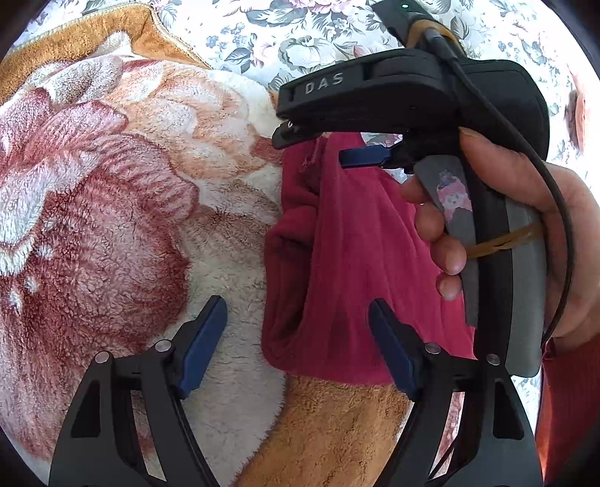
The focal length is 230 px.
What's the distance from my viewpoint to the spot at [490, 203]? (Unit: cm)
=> 7.3 cm
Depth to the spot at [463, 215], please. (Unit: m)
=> 0.087 m
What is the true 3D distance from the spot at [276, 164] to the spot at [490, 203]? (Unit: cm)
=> 16.4 cm
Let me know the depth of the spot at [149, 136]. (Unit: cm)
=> 12.3 cm
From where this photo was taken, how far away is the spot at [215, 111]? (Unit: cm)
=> 17.6 cm
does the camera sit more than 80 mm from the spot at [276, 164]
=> yes
